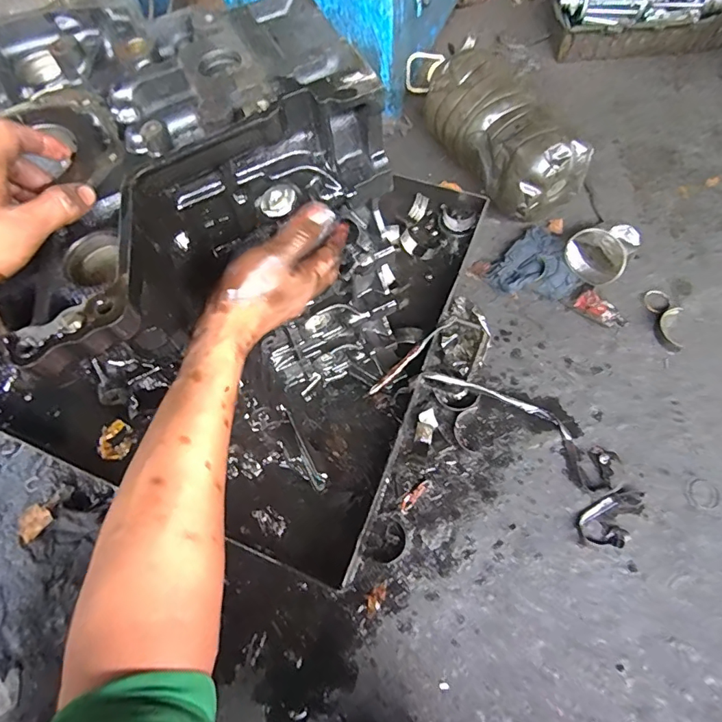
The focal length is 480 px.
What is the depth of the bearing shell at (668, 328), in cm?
75.6
